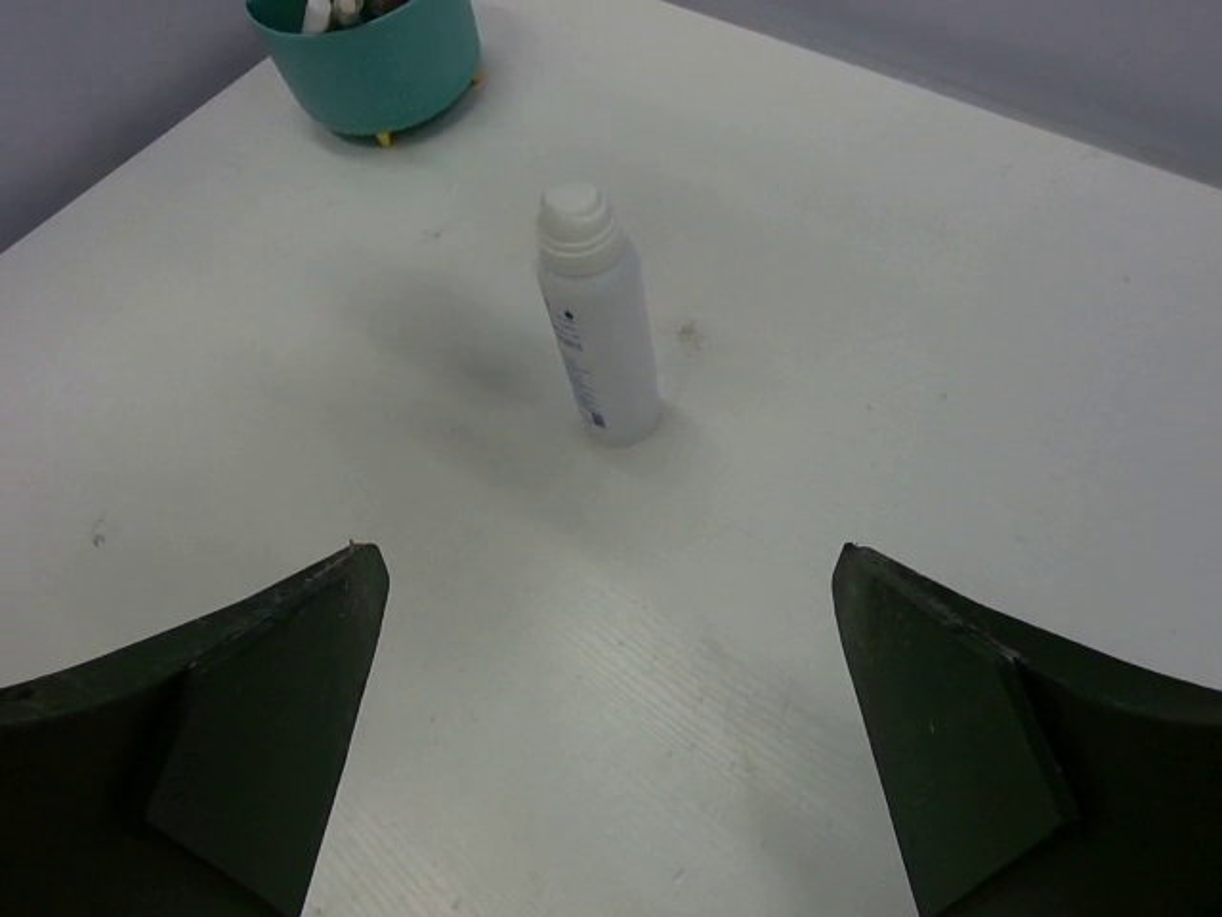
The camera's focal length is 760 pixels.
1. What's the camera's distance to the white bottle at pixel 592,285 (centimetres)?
Maybe 29.7 centimetres.
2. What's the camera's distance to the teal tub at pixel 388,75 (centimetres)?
Maybe 49.6 centimetres.
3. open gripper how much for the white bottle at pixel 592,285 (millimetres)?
Just about 40 millimetres.
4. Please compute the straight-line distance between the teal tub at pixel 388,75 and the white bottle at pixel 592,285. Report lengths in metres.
Straight line: 0.305 metres.
